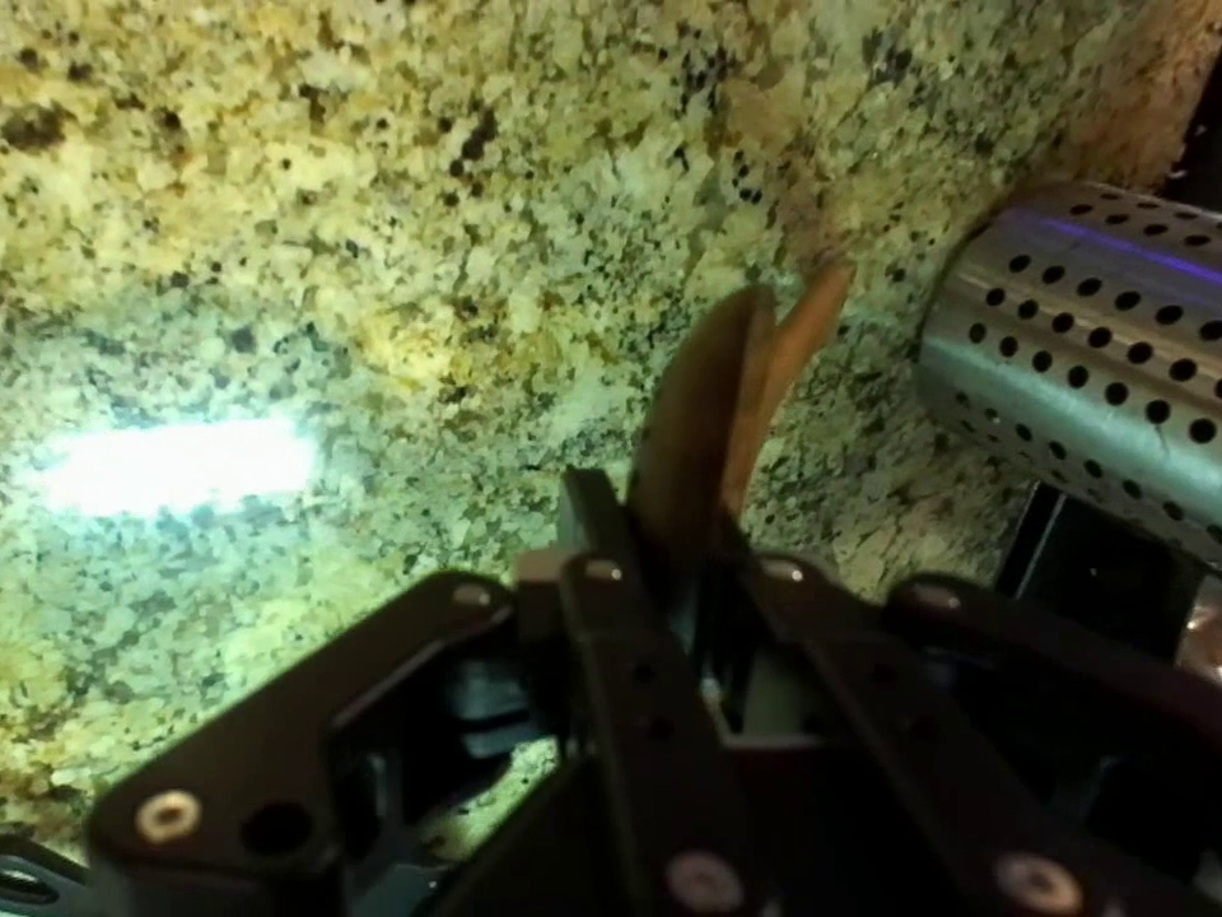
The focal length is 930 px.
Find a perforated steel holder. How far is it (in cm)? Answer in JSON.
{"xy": [1119, 371], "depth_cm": 32.8}
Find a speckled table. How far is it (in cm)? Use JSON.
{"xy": [163, 254], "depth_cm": 27.3}
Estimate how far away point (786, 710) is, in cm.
10.6
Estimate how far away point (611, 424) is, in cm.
36.6
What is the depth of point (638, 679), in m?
0.094
